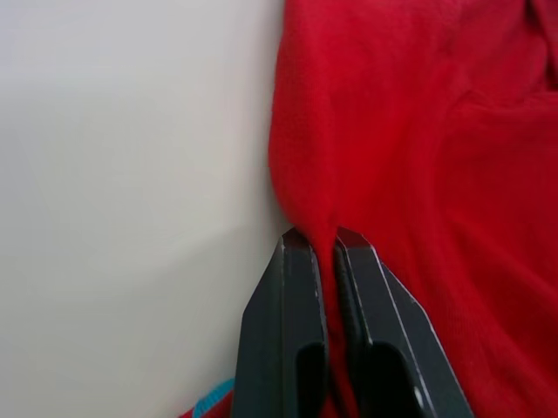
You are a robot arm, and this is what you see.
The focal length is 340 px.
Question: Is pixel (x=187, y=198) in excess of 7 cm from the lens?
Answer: yes

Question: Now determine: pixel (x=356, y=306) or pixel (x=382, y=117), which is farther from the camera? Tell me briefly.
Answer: That would be pixel (x=382, y=117).

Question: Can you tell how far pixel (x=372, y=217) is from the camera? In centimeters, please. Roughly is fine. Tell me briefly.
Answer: 10 cm from the camera.

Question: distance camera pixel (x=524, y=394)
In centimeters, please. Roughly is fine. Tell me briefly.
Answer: Roughly 8 cm.

